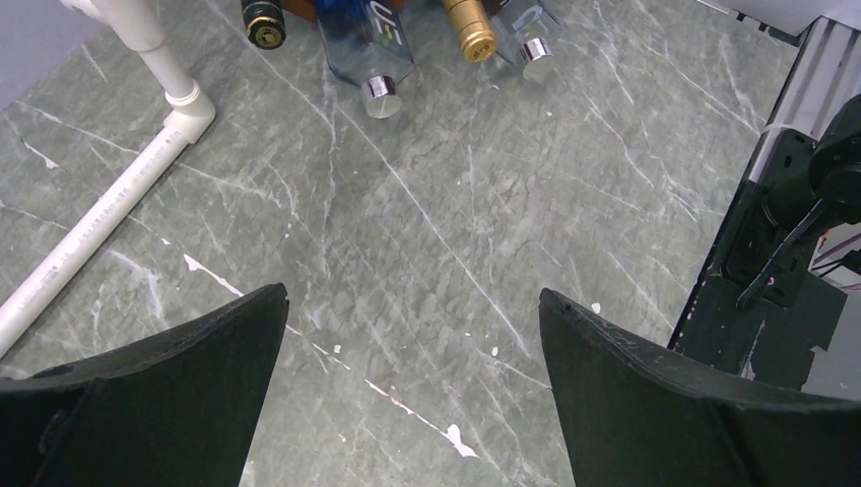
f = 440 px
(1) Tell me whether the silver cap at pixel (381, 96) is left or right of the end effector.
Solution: left
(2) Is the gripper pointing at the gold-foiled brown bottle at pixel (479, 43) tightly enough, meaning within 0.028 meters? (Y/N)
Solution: N
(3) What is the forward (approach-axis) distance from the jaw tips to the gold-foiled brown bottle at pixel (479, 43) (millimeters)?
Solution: 251 millimeters
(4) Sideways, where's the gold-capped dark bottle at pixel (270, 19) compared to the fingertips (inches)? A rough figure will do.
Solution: left by 4 inches
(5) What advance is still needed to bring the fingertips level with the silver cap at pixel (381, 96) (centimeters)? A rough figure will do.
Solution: 26 centimeters
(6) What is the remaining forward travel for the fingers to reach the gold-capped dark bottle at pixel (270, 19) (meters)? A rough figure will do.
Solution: 0.25 meters
